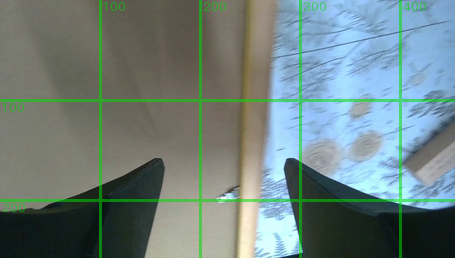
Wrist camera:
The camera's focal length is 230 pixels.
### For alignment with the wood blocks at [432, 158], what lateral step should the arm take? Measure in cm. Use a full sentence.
I need to move sideways to line up with the wood blocks at [432, 158], and the move is 17.5 cm right.

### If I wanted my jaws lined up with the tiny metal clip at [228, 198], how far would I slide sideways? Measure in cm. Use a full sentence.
Measured left/right from the fingertips, the tiny metal clip at [228, 198] sits 0.2 cm right.

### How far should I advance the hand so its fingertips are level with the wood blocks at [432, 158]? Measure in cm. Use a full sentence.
Counting only the direction the gripper points, the wood blocks at [432, 158] is ahead of the jaw tips by 2.6 cm.

